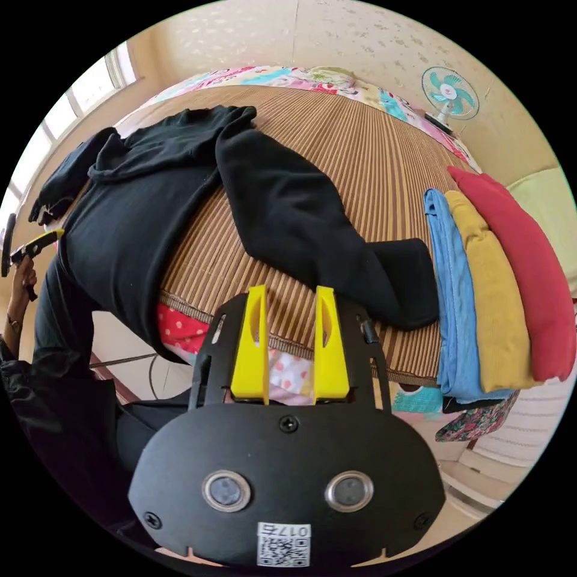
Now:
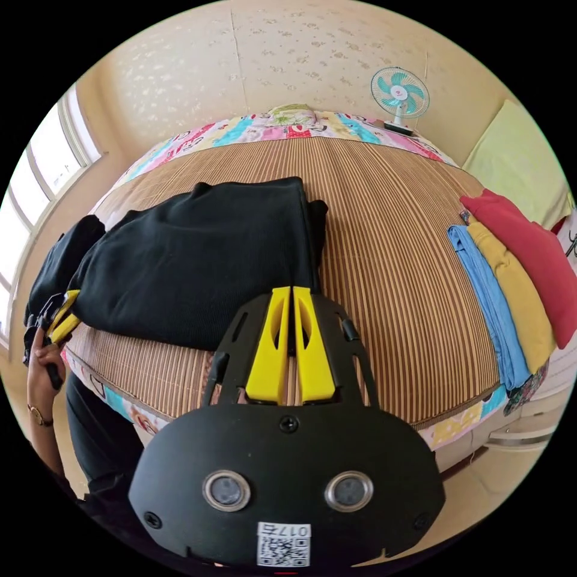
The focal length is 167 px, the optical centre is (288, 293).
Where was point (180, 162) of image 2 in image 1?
[203, 92]
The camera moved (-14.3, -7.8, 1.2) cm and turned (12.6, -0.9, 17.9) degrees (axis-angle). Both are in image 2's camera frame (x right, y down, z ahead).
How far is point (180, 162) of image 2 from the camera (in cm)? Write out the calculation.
Same point in image 1: (203, 92)
Lens distortion: too large to triangulate
Estimated depth: about 49.7 cm
